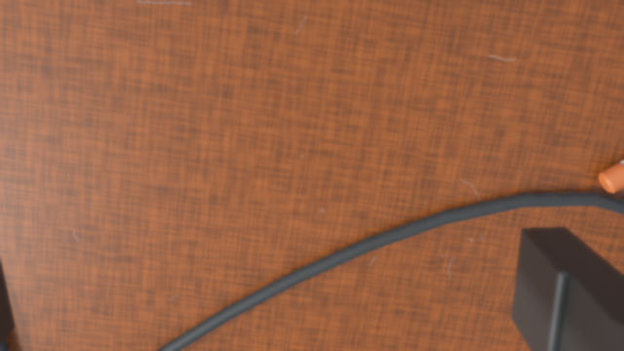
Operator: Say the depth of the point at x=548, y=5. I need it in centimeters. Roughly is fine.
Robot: roughly 18 centimeters
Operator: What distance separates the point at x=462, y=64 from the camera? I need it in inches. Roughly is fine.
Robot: roughly 7 inches
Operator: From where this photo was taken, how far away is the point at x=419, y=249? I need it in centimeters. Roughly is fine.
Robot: roughly 21 centimeters
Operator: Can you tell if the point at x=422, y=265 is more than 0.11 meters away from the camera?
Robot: yes
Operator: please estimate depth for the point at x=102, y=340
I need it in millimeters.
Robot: roughly 218 millimeters
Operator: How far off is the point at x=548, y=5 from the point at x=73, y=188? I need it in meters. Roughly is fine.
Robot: roughly 0.17 meters
